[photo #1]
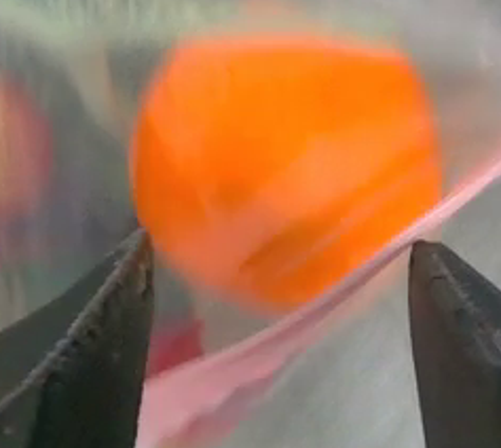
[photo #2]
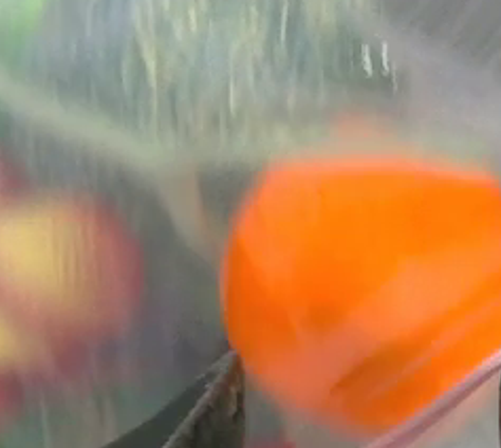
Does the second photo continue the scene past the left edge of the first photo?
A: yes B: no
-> A
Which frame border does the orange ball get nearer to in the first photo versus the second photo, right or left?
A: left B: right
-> A
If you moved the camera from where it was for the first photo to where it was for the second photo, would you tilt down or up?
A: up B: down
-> A
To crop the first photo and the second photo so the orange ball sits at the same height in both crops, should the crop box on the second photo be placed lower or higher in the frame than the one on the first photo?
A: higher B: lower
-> B
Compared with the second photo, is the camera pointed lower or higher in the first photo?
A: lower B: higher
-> A
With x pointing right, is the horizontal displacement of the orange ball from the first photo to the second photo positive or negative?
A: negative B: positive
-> B
